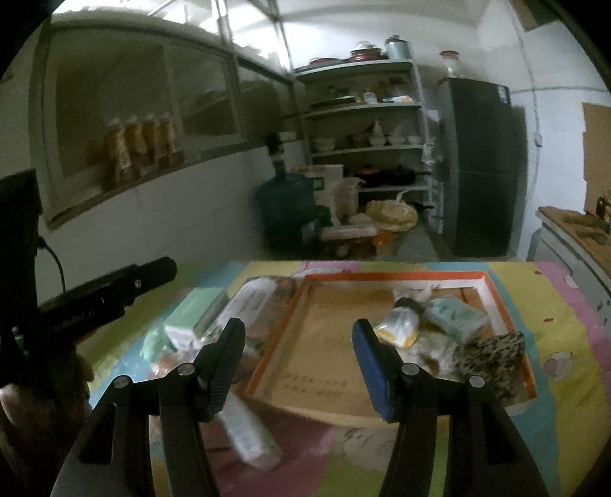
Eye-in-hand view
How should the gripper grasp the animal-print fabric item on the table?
Pinch a fold gently and lift.

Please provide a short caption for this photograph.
A robotic gripper faces a table holding a tray and assorted household items, with shelves and a refrigerator behind.

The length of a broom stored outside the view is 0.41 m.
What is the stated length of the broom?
0.41 m

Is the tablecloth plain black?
No, the tablecloth is multicoloured.

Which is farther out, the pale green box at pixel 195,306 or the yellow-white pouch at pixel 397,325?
Of the pale green box at pixel 195,306 and the yellow-white pouch at pixel 397,325, the one sitting further away is the pale green box.

